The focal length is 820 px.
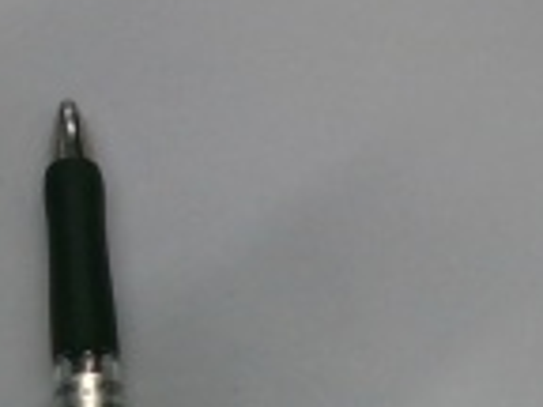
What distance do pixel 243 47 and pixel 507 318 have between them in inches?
3.18

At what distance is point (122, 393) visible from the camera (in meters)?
0.141

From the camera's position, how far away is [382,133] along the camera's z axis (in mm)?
181

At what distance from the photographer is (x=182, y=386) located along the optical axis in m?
0.149

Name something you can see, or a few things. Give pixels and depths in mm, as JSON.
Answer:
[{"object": "black pen", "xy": [77, 337], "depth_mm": 140}]

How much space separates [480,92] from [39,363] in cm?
11.3

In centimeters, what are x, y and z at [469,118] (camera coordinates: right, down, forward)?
(4.3, -1.9, 18.5)

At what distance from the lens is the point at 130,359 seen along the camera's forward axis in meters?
0.149

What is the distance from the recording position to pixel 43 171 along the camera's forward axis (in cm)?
16.5

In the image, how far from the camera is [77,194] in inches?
6.00

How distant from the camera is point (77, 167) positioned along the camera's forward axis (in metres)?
0.155

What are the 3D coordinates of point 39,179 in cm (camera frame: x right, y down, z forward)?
(-4.8, -0.5, 16.4)

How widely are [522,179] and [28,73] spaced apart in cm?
10.9

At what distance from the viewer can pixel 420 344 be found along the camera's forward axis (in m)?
0.159

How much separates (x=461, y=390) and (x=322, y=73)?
2.92 inches
